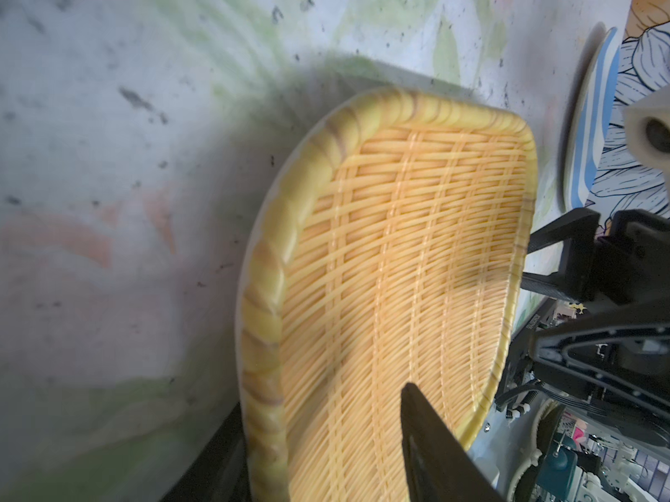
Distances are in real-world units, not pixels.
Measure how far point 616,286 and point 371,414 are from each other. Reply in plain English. Straight-line distance, point 616,286 to point 371,414: 0.186 meters.
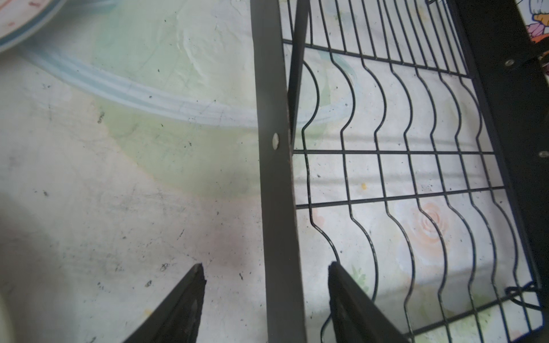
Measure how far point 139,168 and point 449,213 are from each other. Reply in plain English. Straight-line distance, point 139,168 to point 449,213: 0.287 meters.
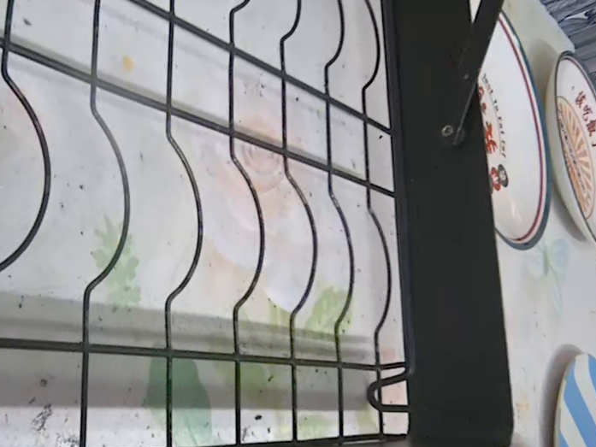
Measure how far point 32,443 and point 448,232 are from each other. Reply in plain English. Straight-line distance, point 32,443 to point 448,232: 0.235 meters.
